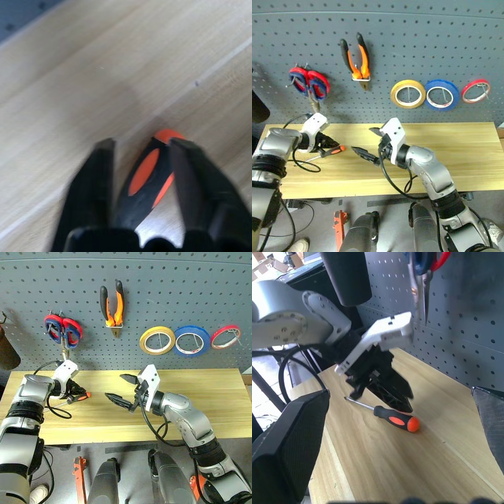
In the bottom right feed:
What's the z-distance of the screwdriver seen at (x=393, y=416) from the camera (mm)?
322 millimeters
Can you tell how far the spot at (x=298, y=298) is from the camera (mm)?
232 millimeters
what depth is the spot at (x=460, y=434) at
(in mm)
281 millimeters
From where this photo was taken, how far away is the spot at (x=483, y=265) (mm)?
215 millimeters
Does the spot at (x=421, y=467) fall at a range of less than 550 millimeters from the camera? True or false?
true
Can you tell how far the spot at (x=316, y=411) is from the camera (mm)?
86 millimeters
